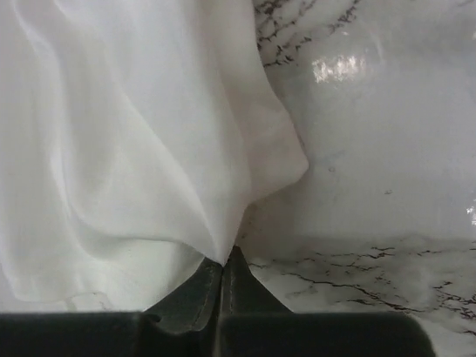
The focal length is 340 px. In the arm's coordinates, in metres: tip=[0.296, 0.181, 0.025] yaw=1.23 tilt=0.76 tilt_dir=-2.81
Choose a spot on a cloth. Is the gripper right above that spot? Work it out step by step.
Cloth: at (125, 124)
Spot straight below the gripper: (239, 245)
Offset right in the image ~ -0.042 m
Offset up in the image ~ 0.055 m
Image right, in the arm's axes = (cos(yaw), sin(yaw)) = (cos(1.23), sin(1.23)) = (0.334, 0.942)
Image up, in the arm's axes = (-sin(yaw), cos(yaw)) = (-0.942, 0.334)
Move = offset right * image right + offset up * image up = -0.042 * (0.334, 0.942) + 0.055 * (-0.942, 0.334) = (-0.066, -0.021) m
Target = tip + move = (0.296, 0.181) + (-0.066, -0.021) = (0.230, 0.160) m
Distance to move = sqrt((-0.066)**2 + (-0.021)**2) = 0.069 m
Lined up (within 0.02 m)? 0.069 >= 0.02, so no
